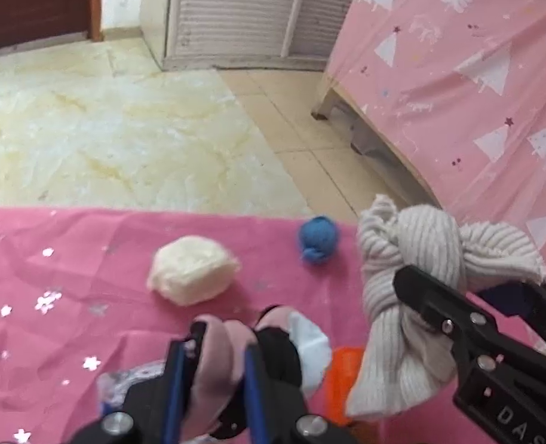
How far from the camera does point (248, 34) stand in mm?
2009

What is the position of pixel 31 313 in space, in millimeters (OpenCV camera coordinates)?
(-163, 59, 206)

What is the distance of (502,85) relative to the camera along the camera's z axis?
1.074 m

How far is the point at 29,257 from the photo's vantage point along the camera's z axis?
0.756 feet

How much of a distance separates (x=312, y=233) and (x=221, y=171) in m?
1.239

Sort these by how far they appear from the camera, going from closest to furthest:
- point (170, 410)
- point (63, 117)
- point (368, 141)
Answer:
point (170, 410)
point (63, 117)
point (368, 141)

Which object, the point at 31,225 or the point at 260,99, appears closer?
the point at 31,225

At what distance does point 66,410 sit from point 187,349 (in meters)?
0.136

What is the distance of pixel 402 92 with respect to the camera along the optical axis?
4.651 feet

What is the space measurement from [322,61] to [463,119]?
138.0 cm

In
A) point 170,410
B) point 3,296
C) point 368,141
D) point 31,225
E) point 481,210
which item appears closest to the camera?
point 170,410

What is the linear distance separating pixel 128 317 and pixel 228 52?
83.85 inches

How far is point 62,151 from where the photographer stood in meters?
1.357

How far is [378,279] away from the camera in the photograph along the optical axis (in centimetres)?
18.2

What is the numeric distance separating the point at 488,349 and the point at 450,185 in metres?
1.344

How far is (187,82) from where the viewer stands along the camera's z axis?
1.905 meters

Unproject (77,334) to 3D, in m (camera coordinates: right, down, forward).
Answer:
(-0.126, 0.072, 0.207)

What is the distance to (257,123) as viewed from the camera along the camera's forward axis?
5.859 feet

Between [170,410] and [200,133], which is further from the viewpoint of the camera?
[200,133]

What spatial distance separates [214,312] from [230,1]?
6.610 ft

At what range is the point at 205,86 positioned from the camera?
1.908 metres

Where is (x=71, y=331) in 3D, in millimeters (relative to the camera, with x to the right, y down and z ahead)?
(-131, 70, 207)
